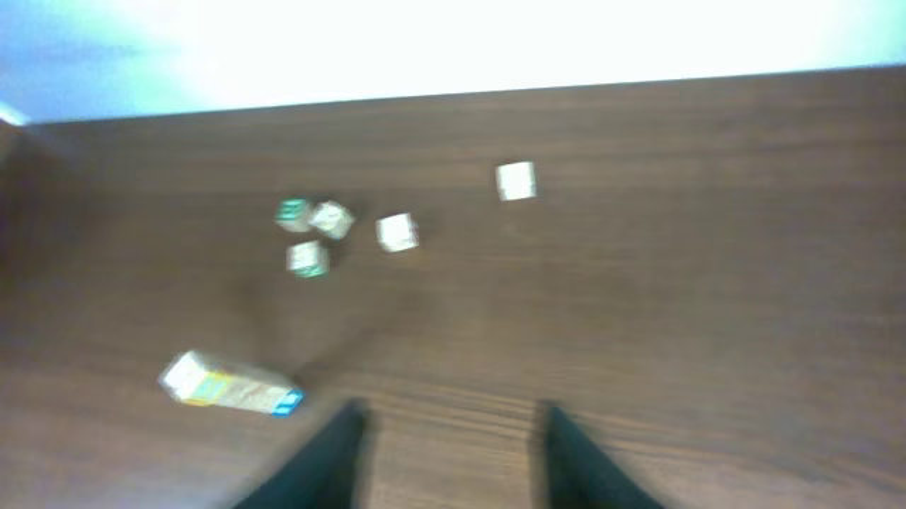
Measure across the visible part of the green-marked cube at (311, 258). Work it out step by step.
Actual span: about 4.5 cm
Edges: (288, 258), (327, 258)
Span in the image = 327 - 288 = 39 px
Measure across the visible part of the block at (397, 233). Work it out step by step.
Actual span: about 4.0 cm
Edges: (394, 215), (401, 250)
Span in the image = sqrt((401 - 394)^2 + (250 - 215)^2) = 36 px
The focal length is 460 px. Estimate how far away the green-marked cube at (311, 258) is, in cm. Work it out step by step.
Depth = focal length * actual span / span in the image = 460 * 4.5 / 39 = 53.1 cm
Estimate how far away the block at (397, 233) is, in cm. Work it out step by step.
Depth = focal length * actual span / span in the image = 460 * 4.0 / 36 = 51.1 cm
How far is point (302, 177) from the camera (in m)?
0.627
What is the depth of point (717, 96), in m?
0.524
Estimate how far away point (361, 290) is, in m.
0.533
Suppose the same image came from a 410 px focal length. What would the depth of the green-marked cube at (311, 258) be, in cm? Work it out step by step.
Depth = focal length * actual span / span in the image = 410 * 4.5 / 39 = 47.3 cm
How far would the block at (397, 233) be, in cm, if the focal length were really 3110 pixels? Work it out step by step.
Depth = focal length * actual span / span in the image = 3110 * 4.0 / 36 = 345.6 cm
